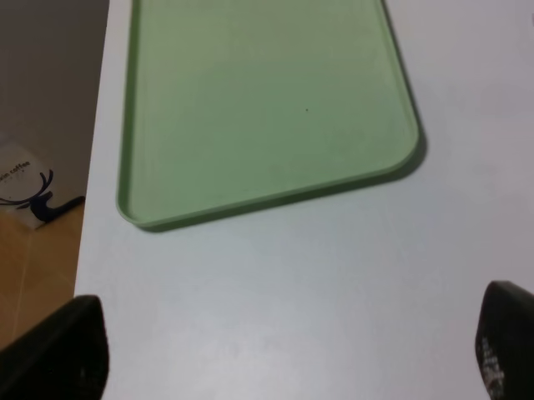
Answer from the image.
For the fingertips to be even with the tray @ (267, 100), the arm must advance 24.6 cm.
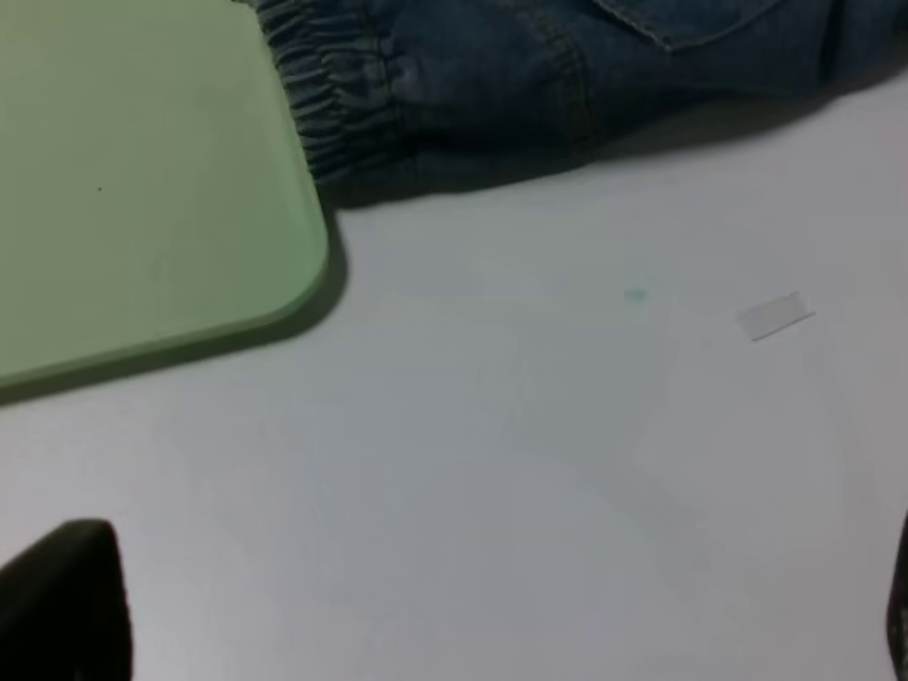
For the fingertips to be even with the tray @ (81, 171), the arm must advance 25.7 cm.
